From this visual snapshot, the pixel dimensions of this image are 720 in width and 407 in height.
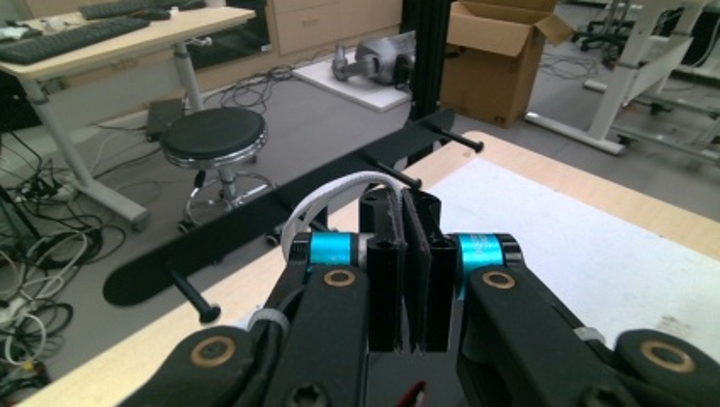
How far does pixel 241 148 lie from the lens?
106.6cm

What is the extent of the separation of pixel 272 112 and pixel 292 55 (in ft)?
2.66

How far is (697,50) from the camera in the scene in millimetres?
2312

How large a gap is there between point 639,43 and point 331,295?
6.518 feet

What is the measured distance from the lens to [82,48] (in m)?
1.05

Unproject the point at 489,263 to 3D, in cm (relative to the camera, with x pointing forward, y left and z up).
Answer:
(7.9, -2.8, -1.3)

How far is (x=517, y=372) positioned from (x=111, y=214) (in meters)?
1.73

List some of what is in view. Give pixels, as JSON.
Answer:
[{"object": "black hanger bar", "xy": [255, 229]}]

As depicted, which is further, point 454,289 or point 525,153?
point 525,153

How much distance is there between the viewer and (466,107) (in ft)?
7.02

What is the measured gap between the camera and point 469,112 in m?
2.15

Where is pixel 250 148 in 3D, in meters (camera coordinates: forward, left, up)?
(1.083, 0.323, 0.163)

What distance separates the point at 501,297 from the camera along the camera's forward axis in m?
0.06

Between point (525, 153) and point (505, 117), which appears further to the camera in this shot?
point (505, 117)

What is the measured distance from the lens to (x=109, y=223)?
1.42m

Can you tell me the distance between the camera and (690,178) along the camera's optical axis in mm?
1674

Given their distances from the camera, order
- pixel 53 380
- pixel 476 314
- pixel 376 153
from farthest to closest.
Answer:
pixel 53 380
pixel 376 153
pixel 476 314

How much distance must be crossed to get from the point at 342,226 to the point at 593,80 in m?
2.81
